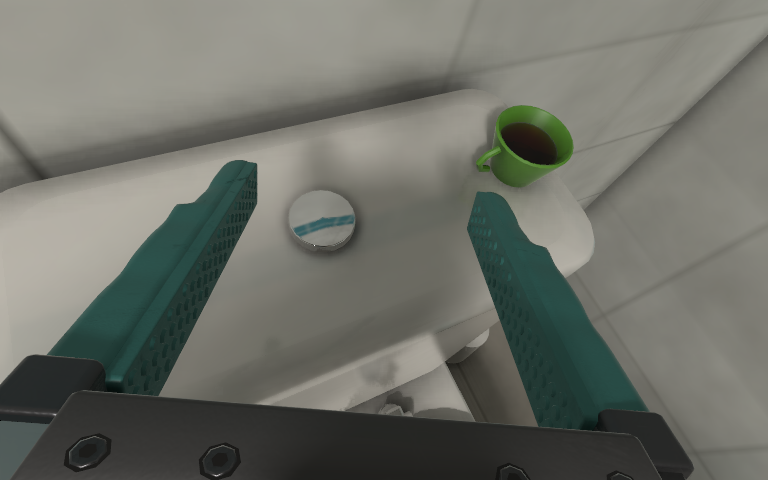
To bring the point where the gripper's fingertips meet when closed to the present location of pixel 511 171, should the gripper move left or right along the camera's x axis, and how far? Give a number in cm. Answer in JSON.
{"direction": "right", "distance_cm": 9.4}

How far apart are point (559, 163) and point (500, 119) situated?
49 millimetres

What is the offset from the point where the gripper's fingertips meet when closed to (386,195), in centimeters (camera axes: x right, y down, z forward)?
(0.8, -1.4, 13.4)

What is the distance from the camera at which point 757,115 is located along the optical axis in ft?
1.99

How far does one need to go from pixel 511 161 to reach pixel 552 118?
0.05 m

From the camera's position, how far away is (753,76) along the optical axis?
0.60m

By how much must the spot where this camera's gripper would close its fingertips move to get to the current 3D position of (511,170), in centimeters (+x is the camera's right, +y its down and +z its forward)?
(9.4, -3.2, 13.7)

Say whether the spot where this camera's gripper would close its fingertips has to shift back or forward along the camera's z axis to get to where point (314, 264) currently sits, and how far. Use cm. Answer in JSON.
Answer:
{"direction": "forward", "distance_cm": 10.1}

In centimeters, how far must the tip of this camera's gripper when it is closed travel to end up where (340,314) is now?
10.8

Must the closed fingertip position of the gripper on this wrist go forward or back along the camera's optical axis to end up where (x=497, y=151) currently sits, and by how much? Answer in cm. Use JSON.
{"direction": "forward", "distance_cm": 12.8}

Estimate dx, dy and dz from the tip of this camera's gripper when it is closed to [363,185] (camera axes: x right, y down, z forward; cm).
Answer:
(-0.8, -2.1, 13.5)

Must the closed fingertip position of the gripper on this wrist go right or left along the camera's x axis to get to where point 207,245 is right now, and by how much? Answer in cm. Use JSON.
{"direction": "left", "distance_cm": 3.8}

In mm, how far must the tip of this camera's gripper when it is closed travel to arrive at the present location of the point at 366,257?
113

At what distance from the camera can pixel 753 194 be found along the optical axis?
63.9cm

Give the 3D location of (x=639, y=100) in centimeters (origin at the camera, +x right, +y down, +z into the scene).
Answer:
(33.2, -18.1, 57.5)

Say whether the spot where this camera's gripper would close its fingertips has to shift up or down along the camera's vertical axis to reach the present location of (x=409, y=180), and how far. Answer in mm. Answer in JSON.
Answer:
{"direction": "up", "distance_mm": 26}

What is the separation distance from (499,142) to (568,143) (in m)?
0.05

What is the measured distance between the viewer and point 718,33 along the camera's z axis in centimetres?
50.8

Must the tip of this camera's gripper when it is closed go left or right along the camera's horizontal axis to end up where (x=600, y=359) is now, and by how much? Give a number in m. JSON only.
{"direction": "right", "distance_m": 0.053}

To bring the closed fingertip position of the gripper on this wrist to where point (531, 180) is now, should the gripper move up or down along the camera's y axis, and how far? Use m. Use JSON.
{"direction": "up", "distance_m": 0.026}
